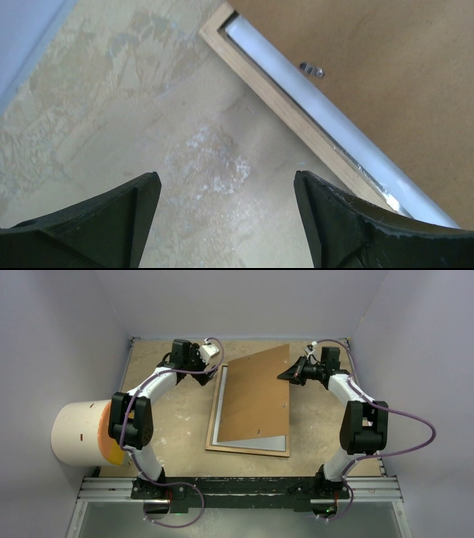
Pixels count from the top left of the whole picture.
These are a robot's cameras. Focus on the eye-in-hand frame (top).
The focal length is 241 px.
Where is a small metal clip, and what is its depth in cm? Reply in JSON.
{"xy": [312, 69], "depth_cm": 22.5}
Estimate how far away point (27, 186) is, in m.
0.303
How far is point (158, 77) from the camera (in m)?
0.265
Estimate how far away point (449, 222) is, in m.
0.208
